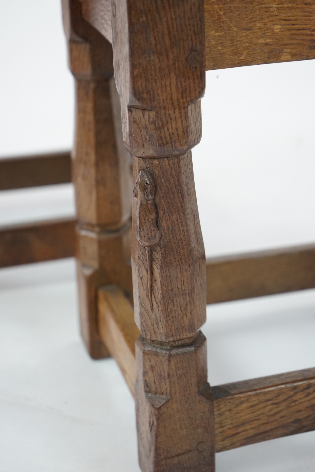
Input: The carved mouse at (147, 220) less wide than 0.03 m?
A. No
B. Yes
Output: B.
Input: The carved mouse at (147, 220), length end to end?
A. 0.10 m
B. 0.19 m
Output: A.
